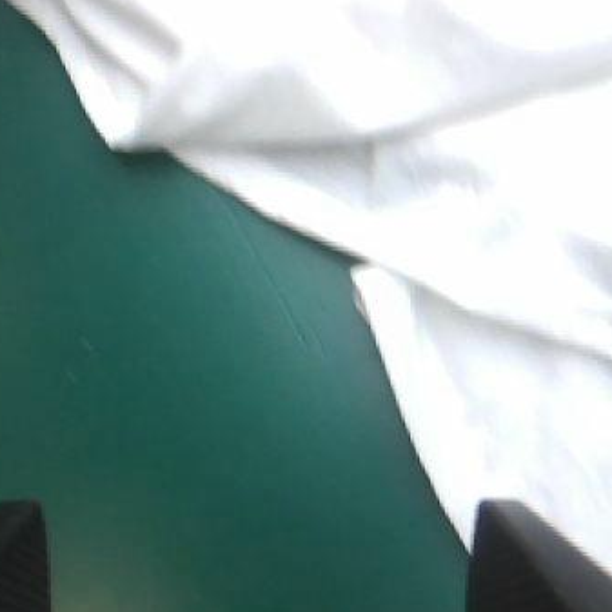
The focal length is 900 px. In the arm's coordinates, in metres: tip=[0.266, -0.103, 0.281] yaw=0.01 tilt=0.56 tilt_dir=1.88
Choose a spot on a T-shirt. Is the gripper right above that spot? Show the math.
T-shirt: pixel (554, 211)
Spot straight below the gripper: (367, 509)
Error right in the picture ≈ 0.070 m
Error up in the picture ≈ 0.100 m
Picture right, in the arm's axes = (cos(yaw), sin(yaw)) = (cos(0.01), sin(0.01)) = (1.000, 0.010)
Picture up, in the arm's axes = (-sin(yaw), cos(yaw)) = (-0.010, 1.000)
Move = error right × picture right + error up × picture up = 0.070 × (1.000, 0.010) + 0.100 × (-0.010, 1.000) = (0.069, 0.101) m
New position = tip + move = (0.266, -0.103) + (0.069, 0.101) = (0.335, -0.002) m
Length of the move = √(0.069² + 0.101²) = 0.122 m
Lined up (within 0.02 m)? 0.122 ≥ 0.02, so no
